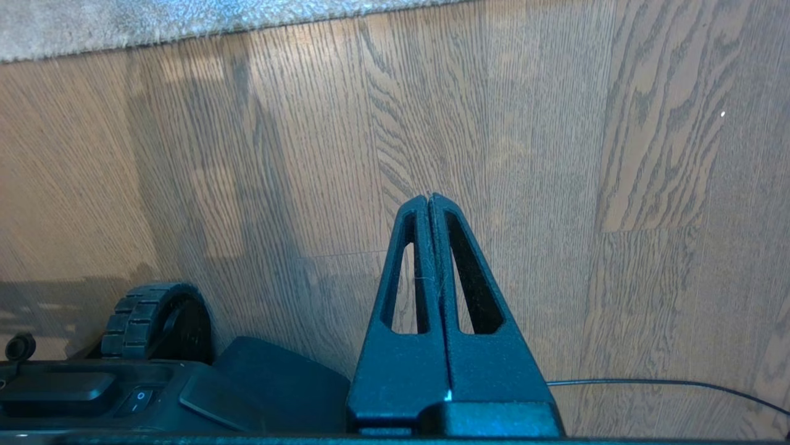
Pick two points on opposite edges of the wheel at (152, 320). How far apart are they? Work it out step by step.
Physical size ≈ 12.7 cm
Edges: (110, 318), (210, 324)
Apparent size = √((210 - 110)² + (324 - 318)²) = 100 px
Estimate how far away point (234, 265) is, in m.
0.529
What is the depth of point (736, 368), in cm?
56.5
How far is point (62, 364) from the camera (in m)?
0.380
